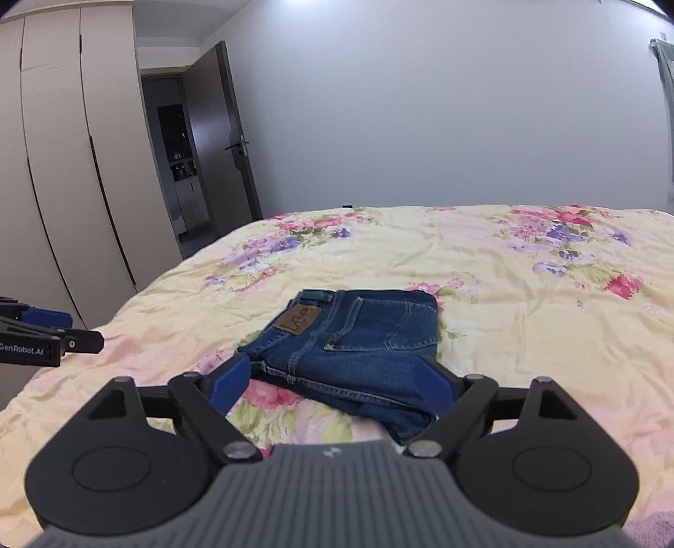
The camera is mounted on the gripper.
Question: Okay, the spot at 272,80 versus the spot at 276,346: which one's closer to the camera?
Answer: The spot at 276,346

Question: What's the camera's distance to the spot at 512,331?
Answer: 42 centimetres

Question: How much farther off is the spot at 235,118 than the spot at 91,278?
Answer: 71 centimetres

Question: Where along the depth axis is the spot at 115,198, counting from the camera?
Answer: 148 centimetres

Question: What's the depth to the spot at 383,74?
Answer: 175 centimetres

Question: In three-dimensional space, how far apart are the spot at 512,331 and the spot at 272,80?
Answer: 250 centimetres

